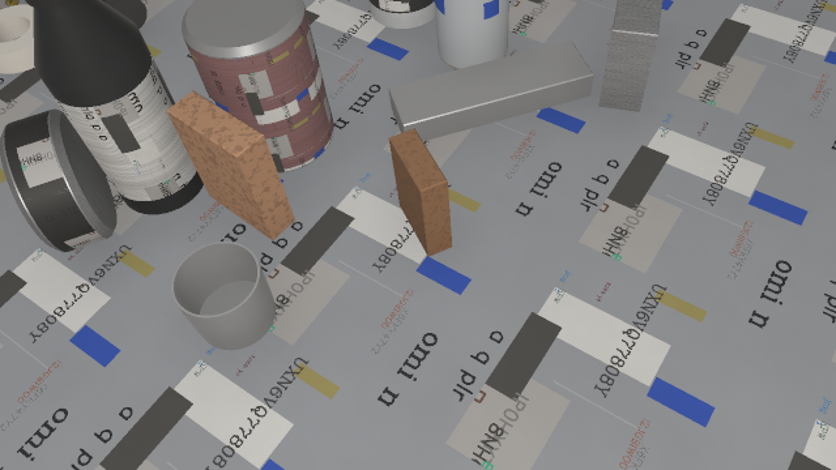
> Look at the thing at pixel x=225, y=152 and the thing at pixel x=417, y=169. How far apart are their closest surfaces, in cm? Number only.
6.9
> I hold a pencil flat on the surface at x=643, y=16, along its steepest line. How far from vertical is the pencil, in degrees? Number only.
90
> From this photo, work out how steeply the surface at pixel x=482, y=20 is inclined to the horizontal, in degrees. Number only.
90
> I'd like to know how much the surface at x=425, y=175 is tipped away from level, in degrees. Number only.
0
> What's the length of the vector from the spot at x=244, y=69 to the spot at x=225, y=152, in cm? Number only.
5.1
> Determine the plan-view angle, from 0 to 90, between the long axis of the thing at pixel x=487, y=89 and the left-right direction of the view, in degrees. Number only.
16
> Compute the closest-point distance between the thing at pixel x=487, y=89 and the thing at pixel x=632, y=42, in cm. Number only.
0.7
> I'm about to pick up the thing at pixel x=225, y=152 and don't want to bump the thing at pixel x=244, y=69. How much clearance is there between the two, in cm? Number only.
1.1
